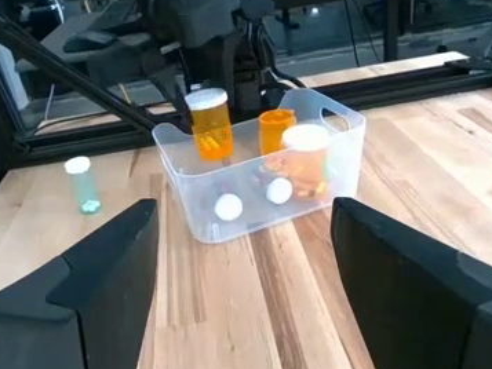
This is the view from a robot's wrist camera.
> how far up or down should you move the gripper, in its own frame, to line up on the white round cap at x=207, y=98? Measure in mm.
62 millimeters down.
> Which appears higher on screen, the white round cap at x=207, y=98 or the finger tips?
The white round cap at x=207, y=98.
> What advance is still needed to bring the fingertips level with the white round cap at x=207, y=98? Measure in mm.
Approx. 332 millimeters.
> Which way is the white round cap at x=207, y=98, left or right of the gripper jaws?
Left.
